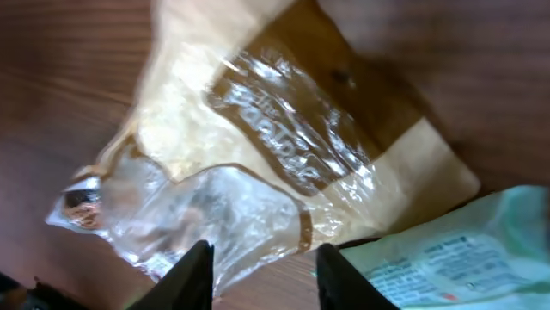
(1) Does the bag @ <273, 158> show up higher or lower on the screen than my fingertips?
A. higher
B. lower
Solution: A
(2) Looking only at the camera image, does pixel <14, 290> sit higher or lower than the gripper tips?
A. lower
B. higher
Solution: A
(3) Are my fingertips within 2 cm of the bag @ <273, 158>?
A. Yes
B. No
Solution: B
